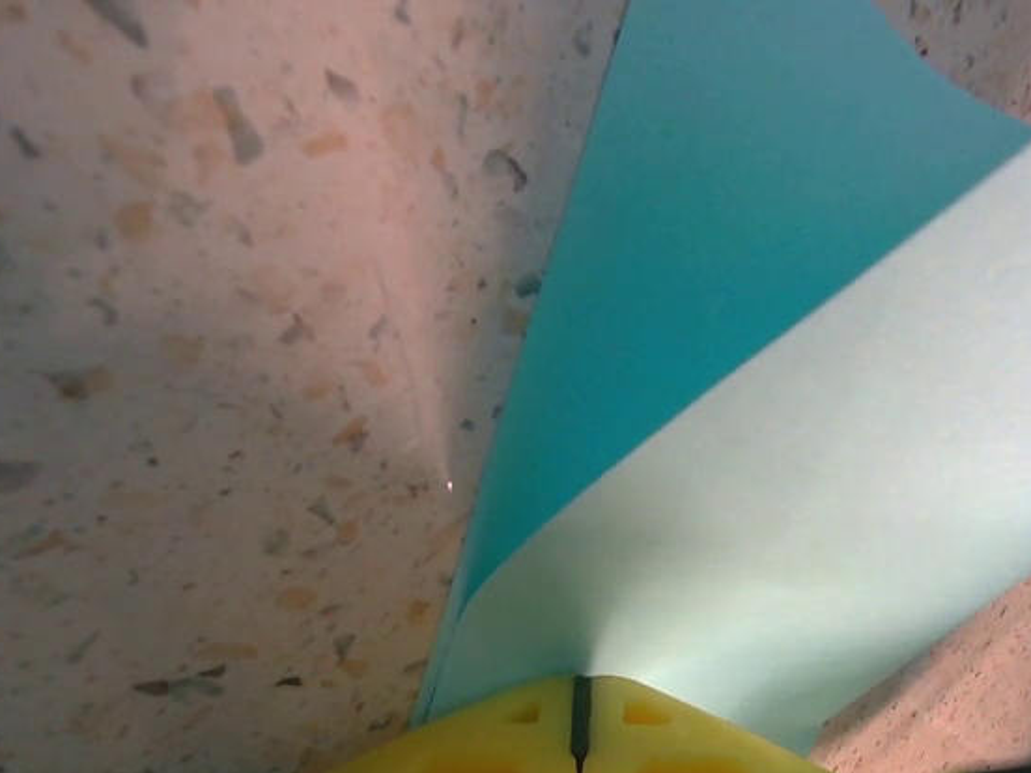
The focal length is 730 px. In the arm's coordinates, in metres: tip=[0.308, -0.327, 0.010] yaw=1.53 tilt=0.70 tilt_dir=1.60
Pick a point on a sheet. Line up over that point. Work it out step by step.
Sheet: at (852, 467)
Spot straight below the gripper: (571, 705)
Offset right in the picture ≈ 0.055 m
Offset up in the picture ≈ 0.018 m
Picture right, in the arm's axes = (cos(yaw), sin(yaw)) = (cos(1.53), sin(1.53)) = (0.041, 0.999)
Picture up, in the arm's axes = (-sin(yaw), cos(yaw)) = (-0.999, 0.041)
Move = offset right × picture right + offset up × picture up = 0.055 × (0.041, 0.999) + 0.018 × (-0.999, 0.041) = (-0.016, 0.056) m
Target = tip + move = (0.308, -0.327) + (-0.016, 0.056) = (0.292, -0.271) m
Length of the move = √((-0.016)² + 0.056²) = 0.058 m
Lined up already (within 0.02 m)? 0.058 ≥ 0.02, so no
